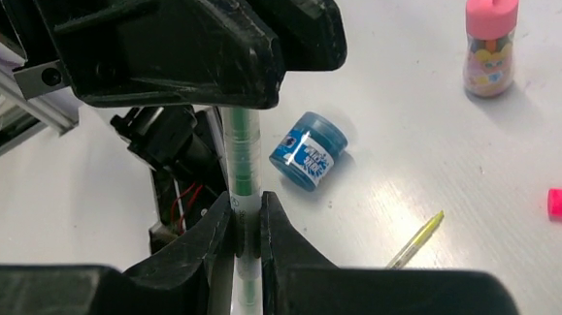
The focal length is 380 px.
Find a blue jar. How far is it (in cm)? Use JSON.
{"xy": [308, 153], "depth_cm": 41.5}
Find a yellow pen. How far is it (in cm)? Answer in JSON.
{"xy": [405, 255], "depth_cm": 37.5}
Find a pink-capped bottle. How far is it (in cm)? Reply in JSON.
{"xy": [493, 4], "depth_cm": 33.1}
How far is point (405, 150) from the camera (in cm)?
43.2
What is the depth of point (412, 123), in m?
0.446
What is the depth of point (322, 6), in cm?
7.1
